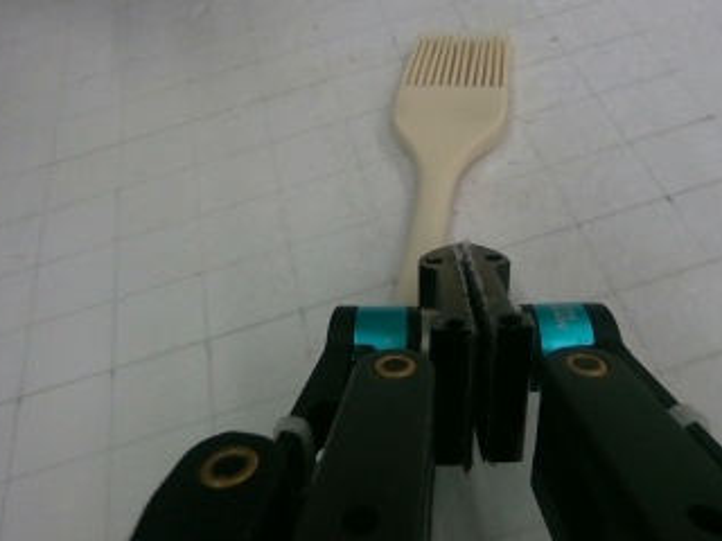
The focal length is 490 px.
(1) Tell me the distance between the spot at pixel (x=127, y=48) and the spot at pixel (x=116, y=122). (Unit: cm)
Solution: 4.0 cm.
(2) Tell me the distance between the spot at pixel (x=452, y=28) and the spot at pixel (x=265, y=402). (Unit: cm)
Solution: 13.1 cm.
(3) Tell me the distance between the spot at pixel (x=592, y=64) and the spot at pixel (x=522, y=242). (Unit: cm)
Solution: 6.6 cm.
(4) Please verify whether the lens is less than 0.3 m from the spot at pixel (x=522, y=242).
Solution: Yes.
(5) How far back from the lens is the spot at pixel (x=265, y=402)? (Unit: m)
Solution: 0.112 m.
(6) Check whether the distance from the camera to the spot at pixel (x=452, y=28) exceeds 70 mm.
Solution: Yes.
